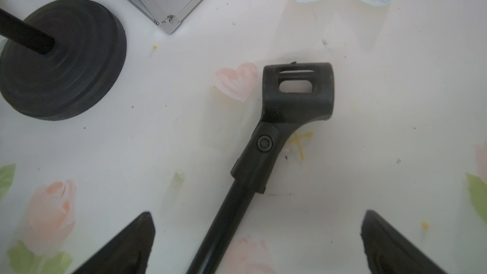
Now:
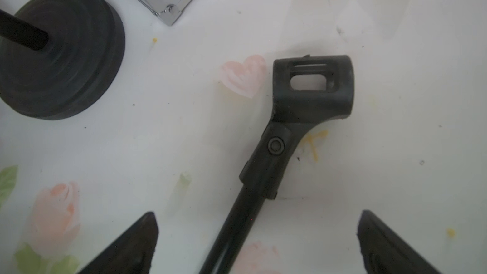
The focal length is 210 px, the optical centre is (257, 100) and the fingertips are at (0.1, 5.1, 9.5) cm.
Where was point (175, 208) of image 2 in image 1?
[169, 205]
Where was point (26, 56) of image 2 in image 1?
[31, 59]
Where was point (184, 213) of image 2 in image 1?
[178, 210]
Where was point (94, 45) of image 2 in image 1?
[97, 50]
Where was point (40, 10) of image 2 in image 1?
[47, 17]
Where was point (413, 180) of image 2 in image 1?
[392, 177]
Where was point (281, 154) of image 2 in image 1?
[269, 151]
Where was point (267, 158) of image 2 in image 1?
[257, 155]
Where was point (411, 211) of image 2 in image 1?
[391, 206]
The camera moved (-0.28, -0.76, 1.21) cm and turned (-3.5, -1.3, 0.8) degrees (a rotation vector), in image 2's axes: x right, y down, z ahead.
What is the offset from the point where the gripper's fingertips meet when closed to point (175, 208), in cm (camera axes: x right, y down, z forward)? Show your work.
Match in image 1: (169, 205)
Lens distortion: small
Without the rotation = (169, 205) rotated by (3.5, 1.3, -0.8) degrees = (178, 190)
Parallax in y = 190 - 208 = -18 px
Pixels from centre = 190 - 100 = 90 px
Depth = (focal length * move down - pixels from centre * move ahead) / parallax = (210 * (-0.76) - 90 * 1.21) / (-18) = (-159.6 - 108.9) / (-18) = -268.5 / (-18) = 14.9 cm
Right of the camera ~ -5.8 cm
Down from the camera ~ 7.1 cm
Offset = (right, down, depth) - fingertips = (-5.8, 7.1, 14.9) - (0.1, 5.1, 9.5) = (-5.9, 2.0, 5.4) cm
Between the fingers? no
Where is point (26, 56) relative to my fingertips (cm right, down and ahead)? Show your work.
Match in image 1: (31, 59)
Lens distortion: small
Without the rotation = (31, 59) rotated by (3.5, 1.3, -0.8) degrees = (38, 50)
Parallax in x = 38 - 26 = 12 px
Pixels from centre = 38 - 257 = -219 px
Depth = (focal length * move right - pixels from centre * move ahead) / parallax = (210 * (-0.28) - (-219) * 1.21) / 12 = (-58.8 - (-264.99)) / 12 = 206.19 / 12 = 17.2 cm
Right of the camera ~ -19.0 cm
Down from the camera ~ -3.4 cm
Offset = (right, down, depth) - fingertips = (-19.0, -3.4, 17.2) - (0.1, 5.1, 9.5) = (-19.1, -8.5, 7.7) cm
Between the fingers? no
